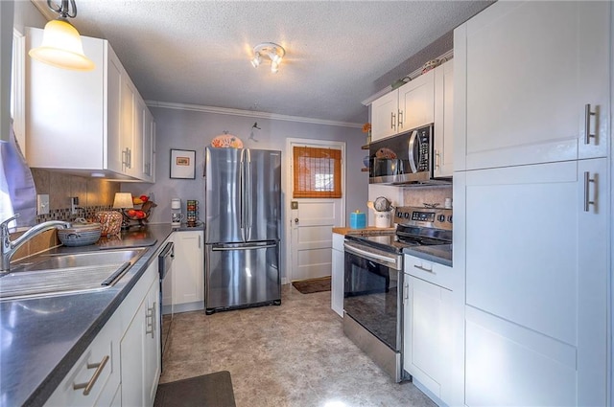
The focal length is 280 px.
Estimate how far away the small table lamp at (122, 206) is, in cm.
293.8
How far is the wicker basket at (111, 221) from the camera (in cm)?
230.7
